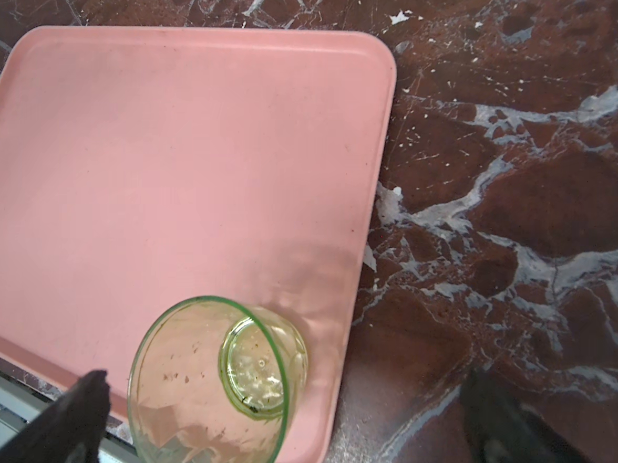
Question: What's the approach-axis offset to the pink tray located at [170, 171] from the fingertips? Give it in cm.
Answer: 19.3 cm

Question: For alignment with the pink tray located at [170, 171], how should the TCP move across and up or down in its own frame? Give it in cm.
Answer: left: 8.3 cm and down: 2.9 cm

